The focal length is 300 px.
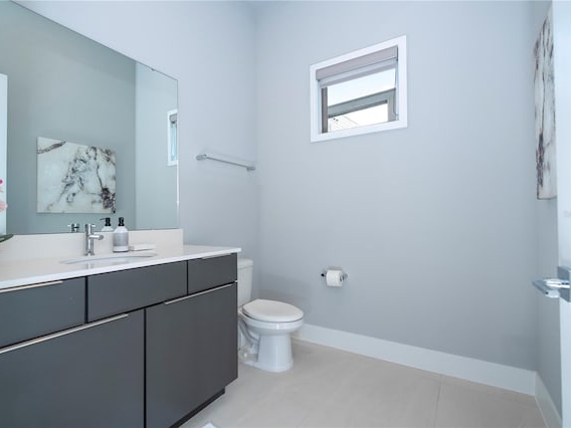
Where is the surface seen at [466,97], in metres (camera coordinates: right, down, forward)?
(1.19, -0.77, 1.98)

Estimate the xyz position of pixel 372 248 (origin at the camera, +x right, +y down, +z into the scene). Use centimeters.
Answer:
(67, 27, 231)

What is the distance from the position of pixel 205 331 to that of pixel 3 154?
1.23 m

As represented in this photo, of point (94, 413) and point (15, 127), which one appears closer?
point (94, 413)

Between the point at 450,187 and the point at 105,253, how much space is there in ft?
7.22

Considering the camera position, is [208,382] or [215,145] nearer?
[208,382]

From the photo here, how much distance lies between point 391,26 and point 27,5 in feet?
7.32

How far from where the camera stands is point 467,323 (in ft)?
6.49

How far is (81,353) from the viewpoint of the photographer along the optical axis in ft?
3.34

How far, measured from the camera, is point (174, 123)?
205 centimetres

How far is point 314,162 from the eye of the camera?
8.38 ft

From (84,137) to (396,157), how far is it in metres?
2.02

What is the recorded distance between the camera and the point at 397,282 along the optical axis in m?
2.22

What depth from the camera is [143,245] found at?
68.3 inches

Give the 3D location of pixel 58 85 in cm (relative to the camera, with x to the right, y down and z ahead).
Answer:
(-116, -65, 148)

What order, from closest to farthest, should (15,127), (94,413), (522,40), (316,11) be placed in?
(94,413), (15,127), (522,40), (316,11)

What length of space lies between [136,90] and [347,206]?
5.61ft

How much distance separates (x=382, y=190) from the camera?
7.44 ft

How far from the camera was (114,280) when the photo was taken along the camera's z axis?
3.68ft

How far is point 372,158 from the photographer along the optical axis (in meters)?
2.30

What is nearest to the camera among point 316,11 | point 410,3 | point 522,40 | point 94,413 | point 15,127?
point 94,413

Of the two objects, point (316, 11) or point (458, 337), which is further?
point (316, 11)

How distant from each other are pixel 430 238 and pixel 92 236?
2.12 metres
